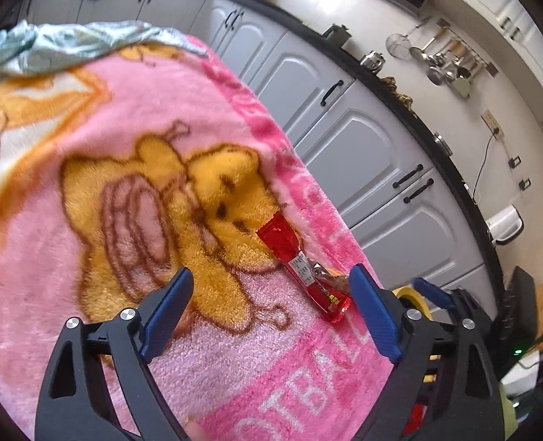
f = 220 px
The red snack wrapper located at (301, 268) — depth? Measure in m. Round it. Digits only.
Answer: 0.18
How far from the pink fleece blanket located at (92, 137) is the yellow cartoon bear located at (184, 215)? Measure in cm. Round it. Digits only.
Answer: 12
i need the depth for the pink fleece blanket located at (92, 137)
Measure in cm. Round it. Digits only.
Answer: 14
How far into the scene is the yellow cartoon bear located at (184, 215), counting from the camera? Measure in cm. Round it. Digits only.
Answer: 16
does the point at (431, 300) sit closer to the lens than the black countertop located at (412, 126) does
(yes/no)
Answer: yes
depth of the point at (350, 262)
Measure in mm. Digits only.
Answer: 252
